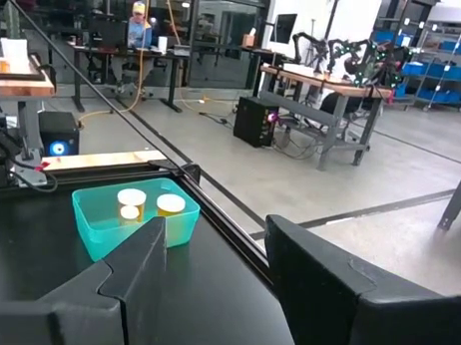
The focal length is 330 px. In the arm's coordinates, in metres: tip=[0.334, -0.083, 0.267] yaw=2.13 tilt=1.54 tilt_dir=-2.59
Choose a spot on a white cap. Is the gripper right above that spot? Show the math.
White cap: at (170, 202)
Going straight down, the gripper lands: below the picture
Error right in the picture ≈ -0.021 m
Error up in the picture ≈ 0.385 m
Picture right, in the arm's axes = (cos(yaw), sin(yaw)) = (cos(2.13), sin(2.13)) = (-0.531, 0.848)
Picture up, in the arm's axes = (-sin(yaw), cos(yaw)) = (-0.848, -0.531)
Move = error right * picture right + error up * picture up = -0.021 * (-0.531, 0.848) + 0.385 * (-0.848, -0.531) = (-0.315, -0.222) m
Target = tip + move = (0.334, -0.083) + (-0.315, -0.222) = (0.019, -0.305) m
Distance to move = sqrt((-0.315)^2 + (-0.222)^2) = 0.385 m
Lined up (within 0.02 m)? 0.385 >= 0.02, so no
